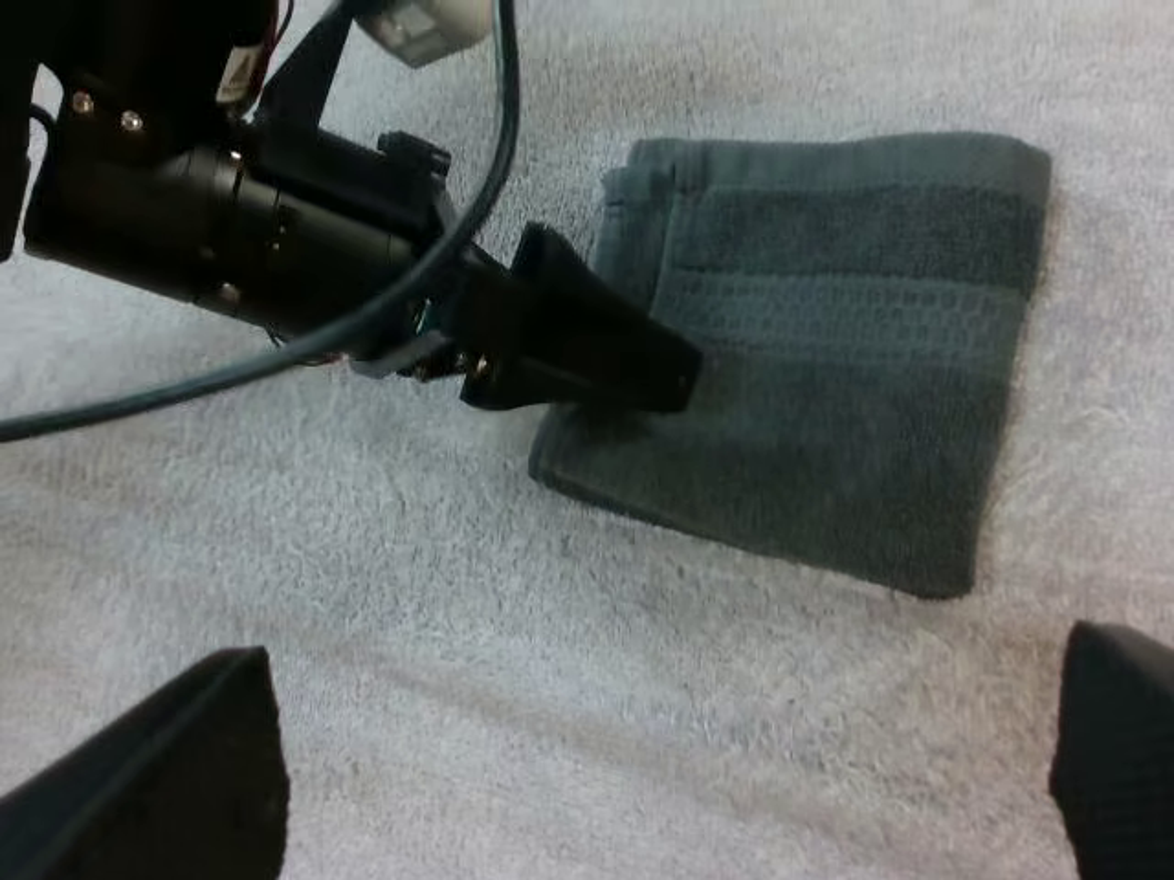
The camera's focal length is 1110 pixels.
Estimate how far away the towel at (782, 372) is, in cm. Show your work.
Real size: about 14.8 cm
Endpoints: (746, 548), (830, 146)
Size in pixels = sqrt((830 - 746)^2 + (548 - 146)^2) = 411 px
Distance from the camera = focal length * real size / size in pixels = 1110 * 14.8 / 411 = 40.0 cm
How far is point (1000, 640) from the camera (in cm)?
34.6
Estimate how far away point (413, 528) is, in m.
0.439
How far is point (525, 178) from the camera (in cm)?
45.5
